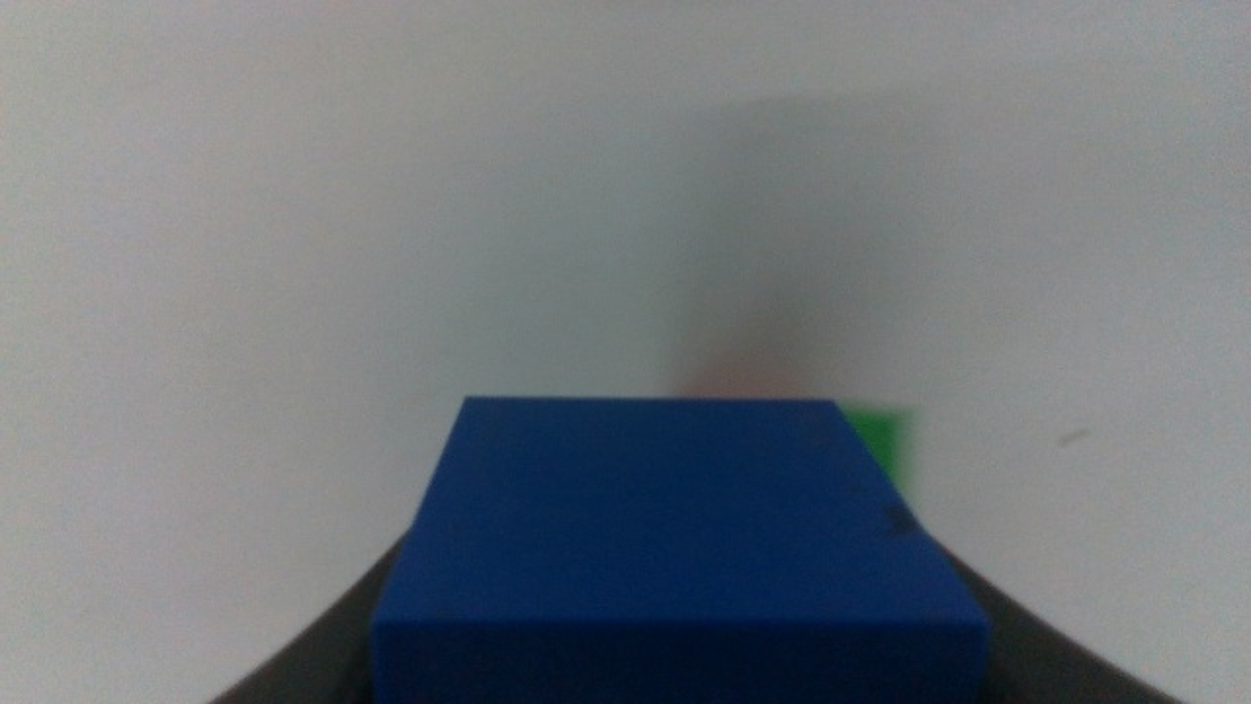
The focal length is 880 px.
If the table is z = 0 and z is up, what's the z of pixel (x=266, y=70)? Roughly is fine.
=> It's 0 cm up.
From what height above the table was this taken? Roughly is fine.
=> The camera is at 30 cm.
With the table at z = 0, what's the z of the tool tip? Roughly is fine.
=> I'd estimate 18 cm.
